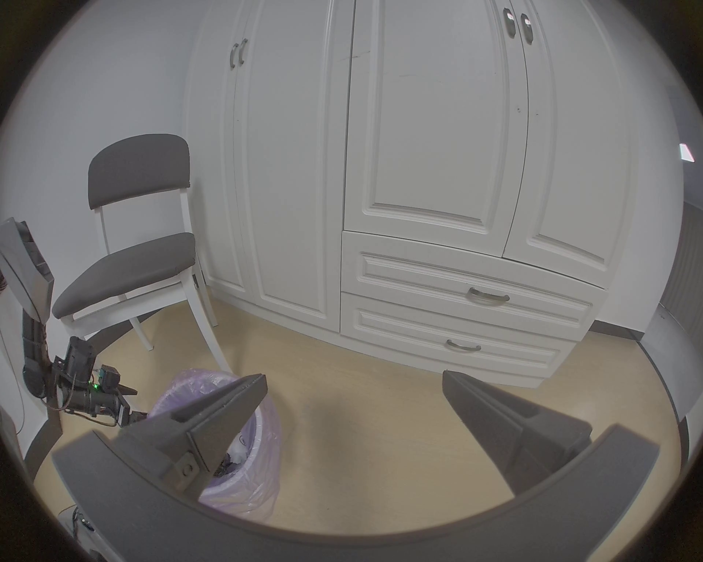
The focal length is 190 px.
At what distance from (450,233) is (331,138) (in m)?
0.361

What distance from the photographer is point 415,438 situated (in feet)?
1.334

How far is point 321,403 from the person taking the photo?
501mm

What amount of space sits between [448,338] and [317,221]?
19.92 inches

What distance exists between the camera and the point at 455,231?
0.387 meters

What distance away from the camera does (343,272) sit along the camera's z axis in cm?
53.8

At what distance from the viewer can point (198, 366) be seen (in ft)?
1.769

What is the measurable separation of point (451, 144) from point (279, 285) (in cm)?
66.0

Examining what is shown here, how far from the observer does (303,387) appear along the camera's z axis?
0.543 meters

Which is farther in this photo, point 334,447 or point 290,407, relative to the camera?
point 290,407

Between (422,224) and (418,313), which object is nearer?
(422,224)

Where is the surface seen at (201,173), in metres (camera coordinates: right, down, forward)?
(-0.603, -0.433, 0.573)

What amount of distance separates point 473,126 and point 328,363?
0.780m

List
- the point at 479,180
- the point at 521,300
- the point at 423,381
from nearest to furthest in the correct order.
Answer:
the point at 479,180 < the point at 521,300 < the point at 423,381

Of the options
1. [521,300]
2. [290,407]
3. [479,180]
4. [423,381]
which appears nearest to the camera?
[479,180]

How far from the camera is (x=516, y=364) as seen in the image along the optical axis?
0.463m

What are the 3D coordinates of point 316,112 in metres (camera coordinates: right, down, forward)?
(-0.083, -0.415, 0.364)

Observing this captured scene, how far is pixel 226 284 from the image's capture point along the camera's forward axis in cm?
80.0

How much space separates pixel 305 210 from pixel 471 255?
0.437 m

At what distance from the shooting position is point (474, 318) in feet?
1.487

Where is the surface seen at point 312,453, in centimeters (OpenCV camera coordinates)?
(-9.5, 43.0, 36.6)

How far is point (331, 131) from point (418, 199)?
10.41 inches
